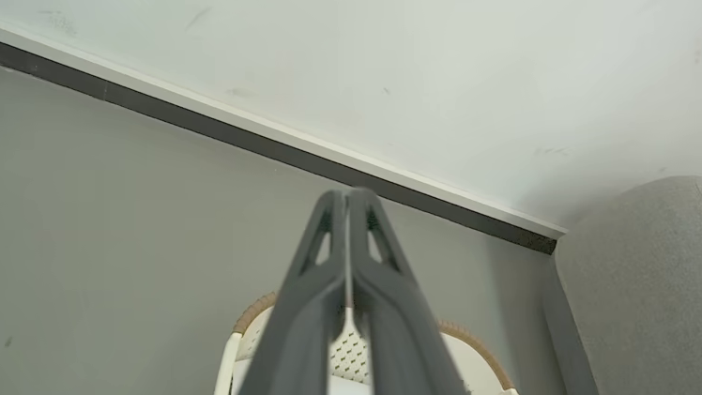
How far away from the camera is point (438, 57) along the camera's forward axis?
25.02 inches

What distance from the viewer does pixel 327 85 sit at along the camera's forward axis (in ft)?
2.207

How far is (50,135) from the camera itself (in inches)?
24.09

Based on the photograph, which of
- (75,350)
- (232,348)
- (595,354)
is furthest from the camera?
(595,354)

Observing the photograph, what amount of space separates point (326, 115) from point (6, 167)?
43.7 cm

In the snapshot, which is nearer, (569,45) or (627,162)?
(569,45)

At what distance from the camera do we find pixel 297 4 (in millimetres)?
584

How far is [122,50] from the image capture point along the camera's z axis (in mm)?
635

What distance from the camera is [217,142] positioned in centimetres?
74.0

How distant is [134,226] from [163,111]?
0.693ft

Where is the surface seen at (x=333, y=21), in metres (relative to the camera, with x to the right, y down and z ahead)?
(-0.023, -0.237, 0.599)

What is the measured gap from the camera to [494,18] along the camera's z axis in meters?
0.594

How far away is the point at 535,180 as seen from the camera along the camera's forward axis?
80.0 centimetres

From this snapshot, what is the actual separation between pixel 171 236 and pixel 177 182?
3.77 inches

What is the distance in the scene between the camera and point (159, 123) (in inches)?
27.99

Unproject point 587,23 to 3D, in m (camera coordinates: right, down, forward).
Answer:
(0.311, -0.229, 0.596)

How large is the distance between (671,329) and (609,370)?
0.095 m

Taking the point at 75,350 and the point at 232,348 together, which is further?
the point at 75,350

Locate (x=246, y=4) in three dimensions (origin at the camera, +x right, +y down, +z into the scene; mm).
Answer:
(-138, -256, 585)

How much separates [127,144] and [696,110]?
2.806 ft

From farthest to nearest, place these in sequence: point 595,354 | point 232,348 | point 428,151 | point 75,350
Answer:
point 428,151 > point 595,354 > point 75,350 > point 232,348

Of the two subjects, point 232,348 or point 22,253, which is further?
point 22,253

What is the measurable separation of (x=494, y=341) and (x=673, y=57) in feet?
1.588
